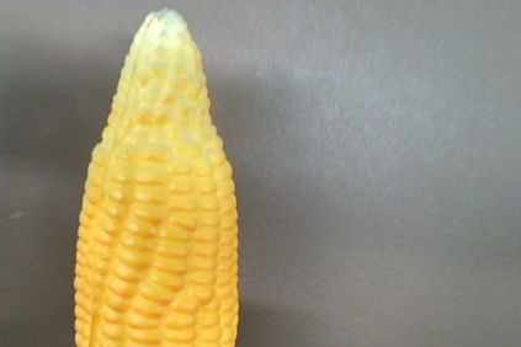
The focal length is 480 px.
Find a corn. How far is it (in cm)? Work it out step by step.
Pixel: (155, 268)
Edge pixels: (76, 255), (237, 255)
Apparent size = 237 − 76 = 161 px
Actual size ≈ 3.8 cm
Distance from the camera = focal length × actual size ÷ apparent size = 480 × 3.8 ÷ 161 = 11.3 cm
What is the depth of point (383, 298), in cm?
17.1
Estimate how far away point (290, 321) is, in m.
0.17
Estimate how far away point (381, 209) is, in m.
0.16
